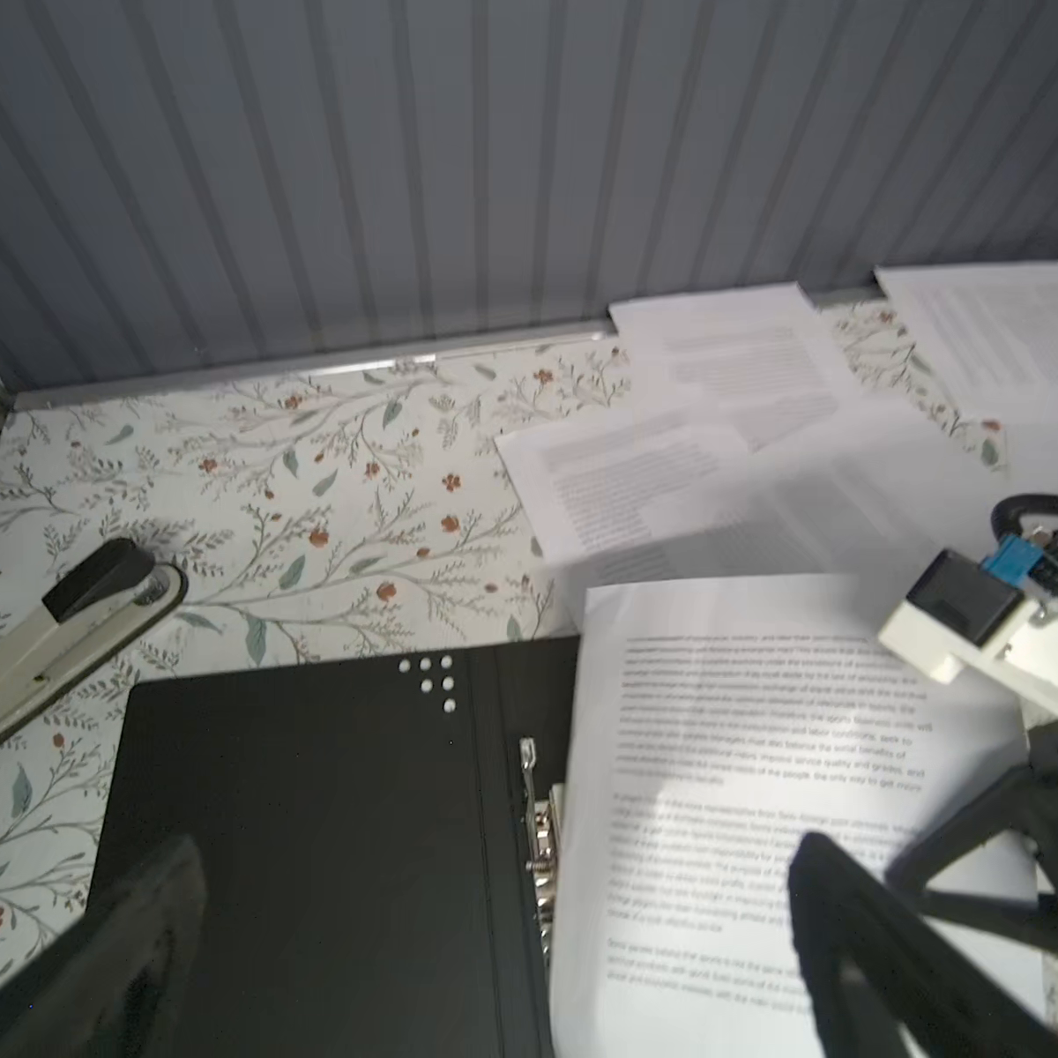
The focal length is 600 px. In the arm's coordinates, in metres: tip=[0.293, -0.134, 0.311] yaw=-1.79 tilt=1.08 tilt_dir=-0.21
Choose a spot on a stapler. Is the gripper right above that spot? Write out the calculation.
Stapler: pixel (114, 597)
Going straight down, the gripper lands at: (491, 946)
Offset right in the picture ≈ -0.258 m
Offset up in the picture ≈ 0.189 m
Picture right, in the arm's axes = (cos(yaw), sin(yaw)) = (cos(-1.79), sin(-1.79)) = (-0.217, -0.976)
Picture up, in the arm's axes = (-sin(yaw), cos(yaw)) = (0.976, -0.217)
Move = offset right × picture right + offset up × picture up = -0.258 × (-0.217, -0.976) + 0.189 × (0.976, -0.217) = (0.240, 0.211) m
Goal = tip + move = (0.293, -0.134) + (0.240, 0.211) = (0.533, 0.077) m
Distance to move = √(0.240² + 0.211²) = 0.320 m
Lined up (within 0.02 m)? 0.320 ≥ 0.02, so no
